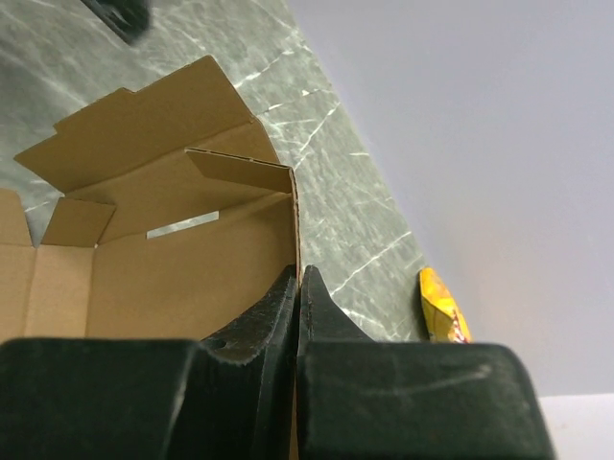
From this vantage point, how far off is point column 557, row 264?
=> 22.2 inches from the camera.
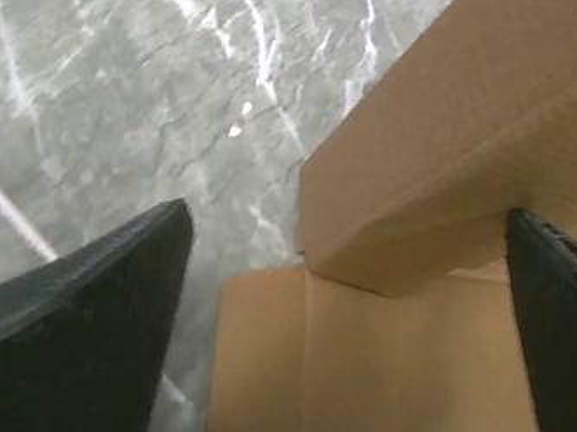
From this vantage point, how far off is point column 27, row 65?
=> 8.7 inches from the camera.
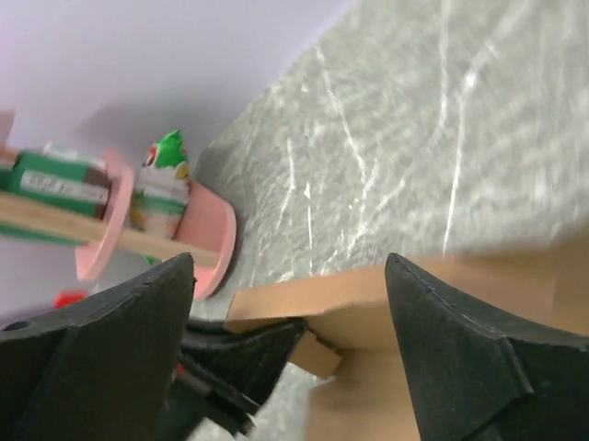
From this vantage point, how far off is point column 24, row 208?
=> 16.3 inches from the camera.
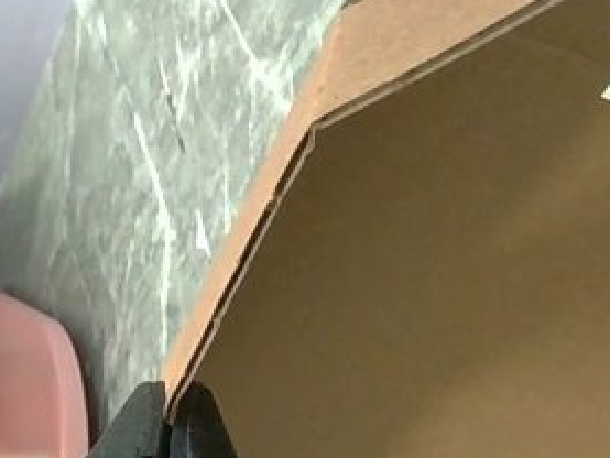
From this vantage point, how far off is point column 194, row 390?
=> 5.3 inches from the camera.
